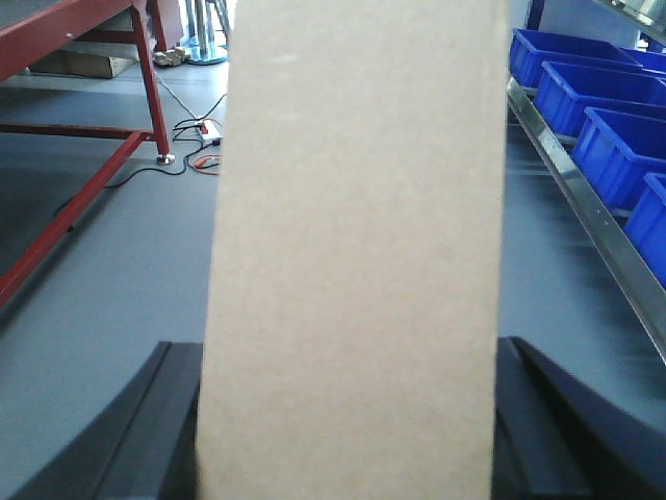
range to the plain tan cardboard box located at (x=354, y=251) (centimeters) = 7.9
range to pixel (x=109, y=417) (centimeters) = 8.1
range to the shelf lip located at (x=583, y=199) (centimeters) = 157.3
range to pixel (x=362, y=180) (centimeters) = 8.0
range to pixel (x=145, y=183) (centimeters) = 213.8
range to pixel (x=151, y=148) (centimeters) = 239.0
